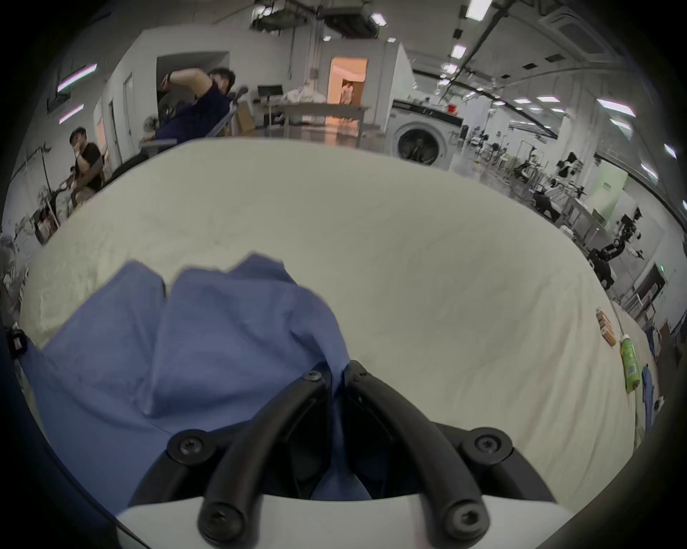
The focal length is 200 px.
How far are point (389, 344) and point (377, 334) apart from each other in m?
0.01

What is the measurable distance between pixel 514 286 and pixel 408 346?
0.673 feet

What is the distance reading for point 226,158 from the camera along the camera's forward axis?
1.586ft

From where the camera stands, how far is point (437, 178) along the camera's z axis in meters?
0.49

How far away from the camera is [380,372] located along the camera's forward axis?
0.14m

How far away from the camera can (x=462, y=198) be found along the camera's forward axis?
16.21 inches

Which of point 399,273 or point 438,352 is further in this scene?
point 399,273

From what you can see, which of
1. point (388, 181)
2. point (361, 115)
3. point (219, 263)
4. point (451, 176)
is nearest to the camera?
point (219, 263)

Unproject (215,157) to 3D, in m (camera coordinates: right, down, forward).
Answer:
(-0.412, -0.380, 0.500)

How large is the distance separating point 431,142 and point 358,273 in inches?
68.21

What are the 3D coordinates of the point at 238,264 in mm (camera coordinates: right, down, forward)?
(-111, -11, 198)

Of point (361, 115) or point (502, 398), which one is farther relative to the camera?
point (361, 115)

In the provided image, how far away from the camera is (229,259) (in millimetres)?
204

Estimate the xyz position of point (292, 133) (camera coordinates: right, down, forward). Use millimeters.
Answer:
(-1233, -3419, 4050)

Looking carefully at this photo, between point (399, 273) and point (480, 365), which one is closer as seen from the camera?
point (480, 365)

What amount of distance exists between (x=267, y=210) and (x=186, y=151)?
2.629ft

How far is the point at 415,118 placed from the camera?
47.93 inches

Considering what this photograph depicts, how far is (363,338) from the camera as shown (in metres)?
0.16

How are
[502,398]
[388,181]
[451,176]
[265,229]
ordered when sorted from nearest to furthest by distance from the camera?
[502,398] → [265,229] → [388,181] → [451,176]

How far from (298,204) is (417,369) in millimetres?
272

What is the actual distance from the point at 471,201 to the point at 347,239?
376 mm

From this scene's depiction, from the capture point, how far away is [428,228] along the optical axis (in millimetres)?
290

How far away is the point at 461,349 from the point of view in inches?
6.22
